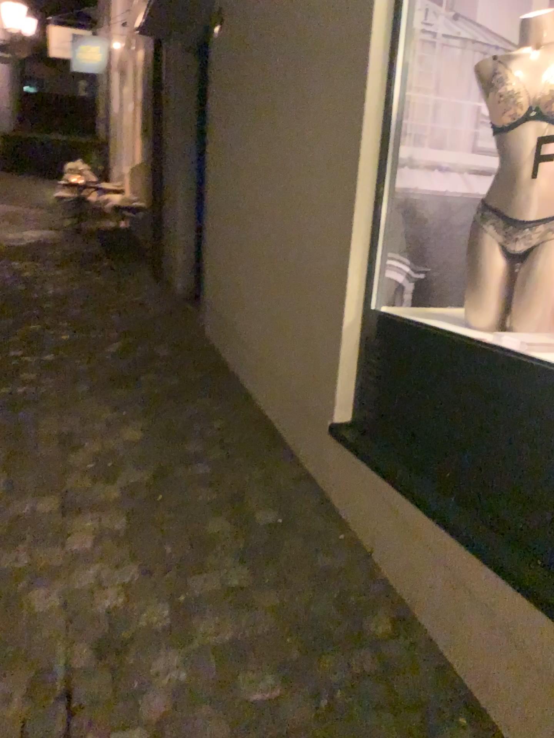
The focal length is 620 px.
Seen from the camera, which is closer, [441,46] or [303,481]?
[441,46]

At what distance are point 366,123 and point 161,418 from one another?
175 centimetres

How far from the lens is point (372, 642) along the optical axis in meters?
1.75

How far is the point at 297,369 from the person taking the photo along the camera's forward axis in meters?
2.68

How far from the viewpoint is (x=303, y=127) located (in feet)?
8.61

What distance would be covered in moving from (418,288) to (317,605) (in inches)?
49.0

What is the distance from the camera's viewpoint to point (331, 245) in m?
2.37

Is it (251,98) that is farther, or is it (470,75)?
(251,98)

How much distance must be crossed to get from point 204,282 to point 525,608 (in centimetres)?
349

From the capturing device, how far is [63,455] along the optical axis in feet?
8.84

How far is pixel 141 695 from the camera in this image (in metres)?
1.53

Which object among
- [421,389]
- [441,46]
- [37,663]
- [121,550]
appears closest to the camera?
[37,663]

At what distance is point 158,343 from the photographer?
4.27m

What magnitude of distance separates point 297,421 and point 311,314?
49cm

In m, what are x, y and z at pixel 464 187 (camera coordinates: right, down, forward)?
(0.73, -0.67, 2.37)

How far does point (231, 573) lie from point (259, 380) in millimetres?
1331

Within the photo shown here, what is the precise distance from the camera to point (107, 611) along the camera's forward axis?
180 cm

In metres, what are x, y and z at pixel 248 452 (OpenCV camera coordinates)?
(-0.13, 0.42, 2.84)

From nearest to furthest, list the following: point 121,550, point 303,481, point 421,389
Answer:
point 421,389 → point 121,550 → point 303,481

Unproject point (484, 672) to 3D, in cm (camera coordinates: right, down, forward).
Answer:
(52, 77, 153)

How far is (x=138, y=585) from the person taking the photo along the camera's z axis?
6.28 ft

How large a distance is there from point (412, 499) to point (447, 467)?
0.17 meters

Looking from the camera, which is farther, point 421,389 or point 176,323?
point 176,323
